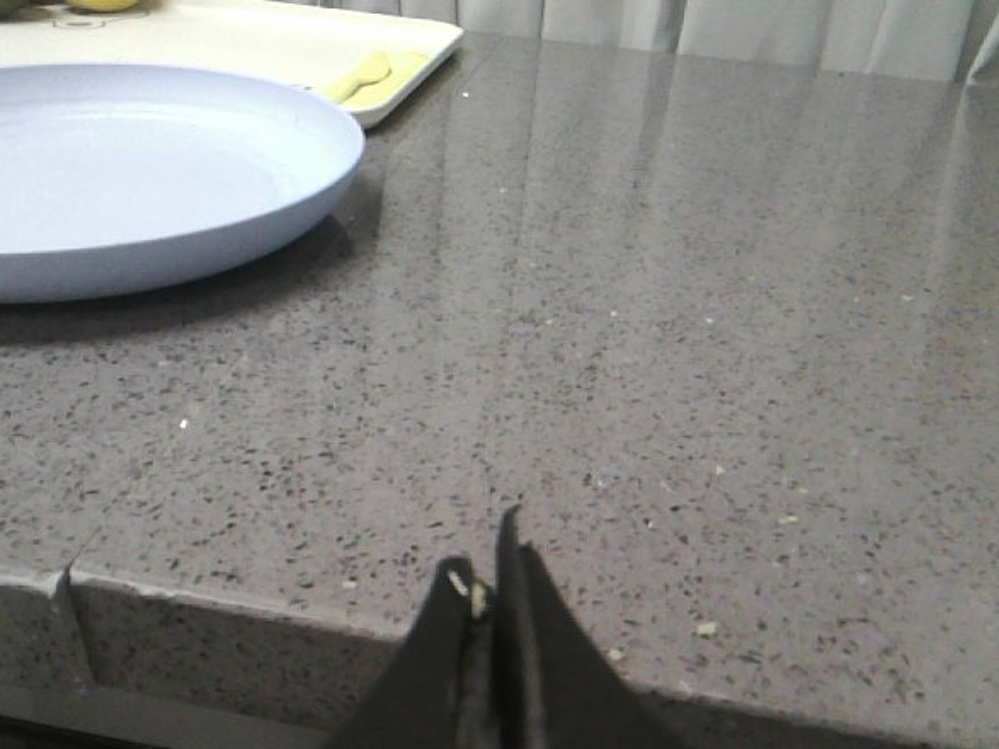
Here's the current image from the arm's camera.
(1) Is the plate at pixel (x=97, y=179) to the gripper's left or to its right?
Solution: Left
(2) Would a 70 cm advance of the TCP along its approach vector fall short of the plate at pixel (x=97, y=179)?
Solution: No
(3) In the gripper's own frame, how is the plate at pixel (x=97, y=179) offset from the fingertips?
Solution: 16.9 cm to the left, then 2.8 cm up, then 27.4 cm forward
